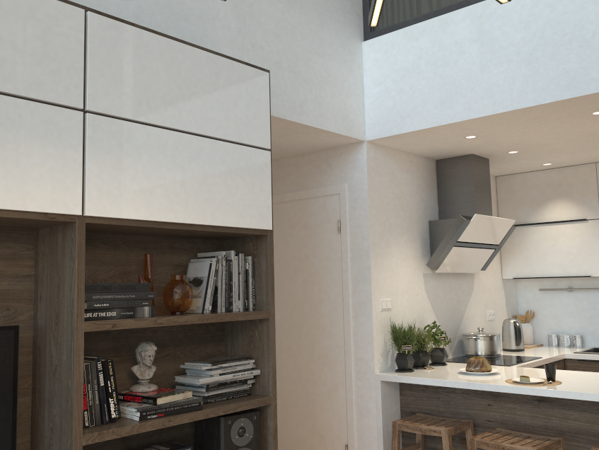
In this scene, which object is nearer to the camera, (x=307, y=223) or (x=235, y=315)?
(x=235, y=315)

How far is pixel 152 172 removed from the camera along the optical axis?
2.49m

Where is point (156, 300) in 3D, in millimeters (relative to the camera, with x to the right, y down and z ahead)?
(-652, 344, 2851)

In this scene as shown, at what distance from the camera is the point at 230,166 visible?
9.24 feet

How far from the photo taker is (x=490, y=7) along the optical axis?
12.3 feet

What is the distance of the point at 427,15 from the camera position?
4.04 metres

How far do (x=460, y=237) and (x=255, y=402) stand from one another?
2.35 metres

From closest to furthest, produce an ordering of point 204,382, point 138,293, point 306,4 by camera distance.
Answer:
point 138,293 < point 204,382 < point 306,4

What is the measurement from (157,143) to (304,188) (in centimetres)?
218

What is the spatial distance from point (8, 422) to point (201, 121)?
1.39 meters

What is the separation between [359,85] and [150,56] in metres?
2.04

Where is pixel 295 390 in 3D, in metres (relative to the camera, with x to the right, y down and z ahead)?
(-0.03, 1.19, 4.55)

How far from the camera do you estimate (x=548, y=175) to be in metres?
5.53

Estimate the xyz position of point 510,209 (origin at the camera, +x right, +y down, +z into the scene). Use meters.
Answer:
(1.91, -0.14, 5.74)

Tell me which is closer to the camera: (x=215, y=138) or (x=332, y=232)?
(x=215, y=138)

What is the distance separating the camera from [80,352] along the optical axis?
2212 mm

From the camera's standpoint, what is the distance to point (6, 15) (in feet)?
6.83

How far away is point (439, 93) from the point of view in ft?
12.9

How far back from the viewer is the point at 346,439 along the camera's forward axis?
167 inches

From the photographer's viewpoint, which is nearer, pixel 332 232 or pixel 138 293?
pixel 138 293

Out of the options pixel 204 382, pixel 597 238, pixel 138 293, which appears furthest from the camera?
pixel 597 238

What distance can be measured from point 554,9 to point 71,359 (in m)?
3.06

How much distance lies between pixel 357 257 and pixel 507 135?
1292 mm
